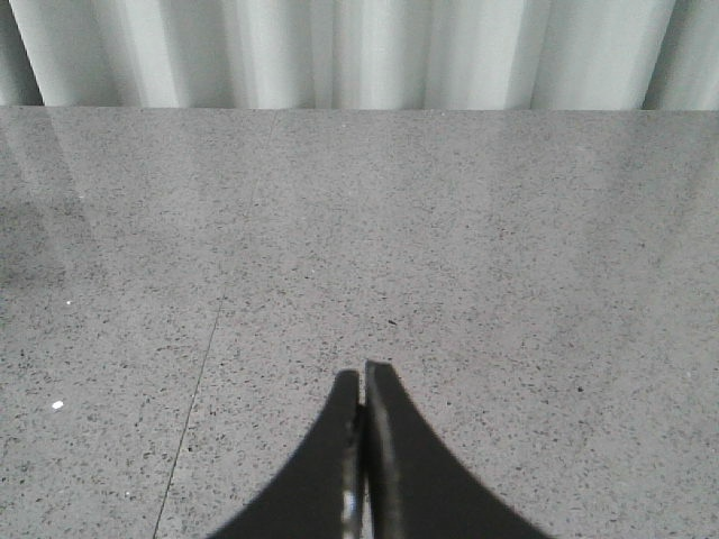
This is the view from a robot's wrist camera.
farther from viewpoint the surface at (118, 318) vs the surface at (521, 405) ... The surface at (118, 318).
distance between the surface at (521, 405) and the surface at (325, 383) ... 0.121 meters.
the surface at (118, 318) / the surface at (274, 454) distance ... 0.161 meters.
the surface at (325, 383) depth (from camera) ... 0.348 meters.
